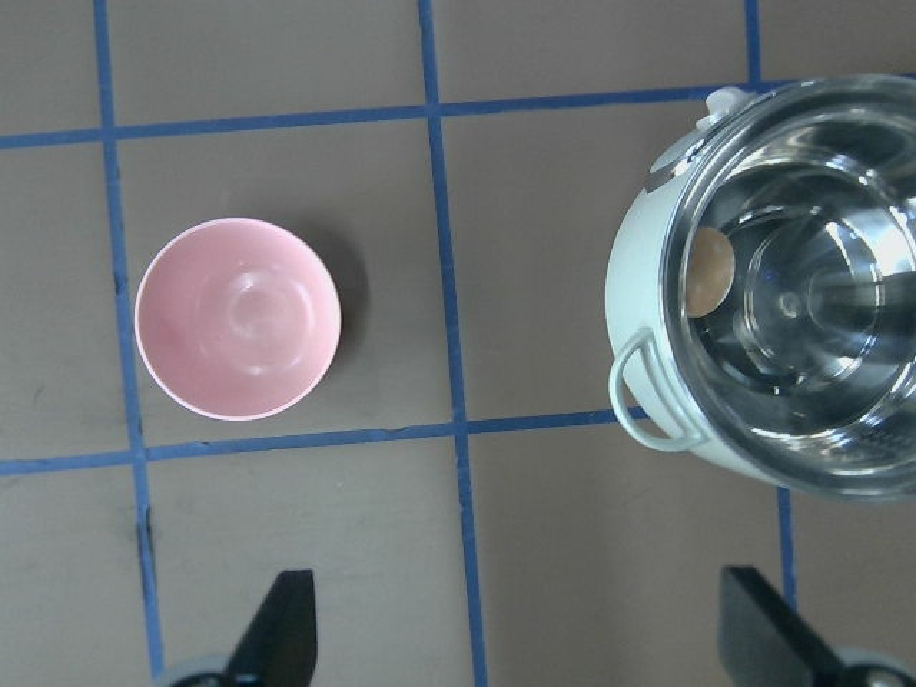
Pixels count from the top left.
For the small pink bowl at (x=236, y=318), is its width over 30 cm?
No
How far away does the small pink bowl at (x=236, y=318) sit from the point where this was shot?
48.4 cm
